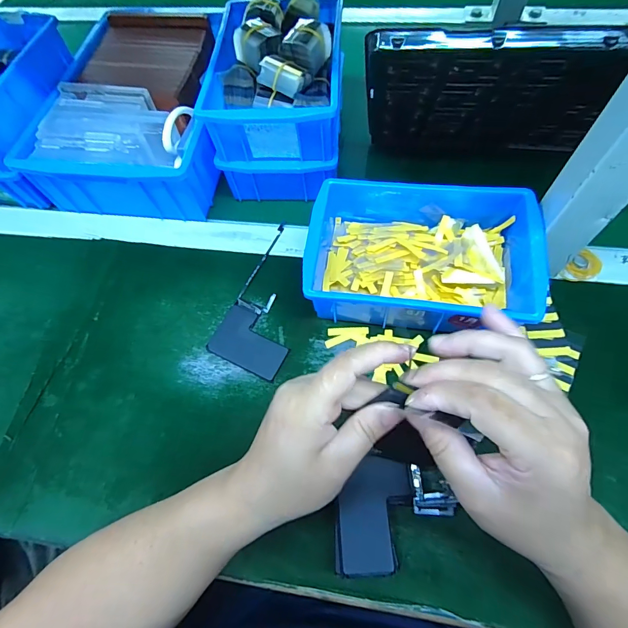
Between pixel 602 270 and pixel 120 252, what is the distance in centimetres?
51.8

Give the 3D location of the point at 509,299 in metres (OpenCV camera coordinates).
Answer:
(0.185, -0.014, 0.357)

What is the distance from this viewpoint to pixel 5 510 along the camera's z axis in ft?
1.054

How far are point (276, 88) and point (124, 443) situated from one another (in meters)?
0.362

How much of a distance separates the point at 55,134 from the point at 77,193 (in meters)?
0.065

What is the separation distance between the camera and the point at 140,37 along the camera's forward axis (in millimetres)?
551

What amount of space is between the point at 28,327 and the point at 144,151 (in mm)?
229

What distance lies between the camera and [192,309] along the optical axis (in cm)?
39.5

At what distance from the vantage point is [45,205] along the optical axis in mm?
473

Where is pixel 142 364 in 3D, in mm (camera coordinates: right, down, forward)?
(-169, 50, 372)

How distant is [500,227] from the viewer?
0.380m

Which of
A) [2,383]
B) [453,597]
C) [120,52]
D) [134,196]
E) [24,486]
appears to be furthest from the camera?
[120,52]

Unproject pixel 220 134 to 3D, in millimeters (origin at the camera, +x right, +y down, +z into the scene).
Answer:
(-92, -177, 371)

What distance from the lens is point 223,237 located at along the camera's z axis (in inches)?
17.16

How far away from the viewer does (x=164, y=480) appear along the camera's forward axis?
1.079ft

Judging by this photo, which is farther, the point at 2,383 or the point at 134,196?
the point at 134,196

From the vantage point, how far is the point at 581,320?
0.357 meters

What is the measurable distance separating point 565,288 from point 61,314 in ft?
1.696

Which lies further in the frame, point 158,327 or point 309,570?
point 158,327

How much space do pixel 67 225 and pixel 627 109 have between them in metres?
0.555

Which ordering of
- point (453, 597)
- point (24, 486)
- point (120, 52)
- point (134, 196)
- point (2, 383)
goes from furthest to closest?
point (120, 52), point (134, 196), point (2, 383), point (24, 486), point (453, 597)

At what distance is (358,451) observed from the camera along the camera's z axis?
214mm

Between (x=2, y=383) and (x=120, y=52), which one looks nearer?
(x=2, y=383)
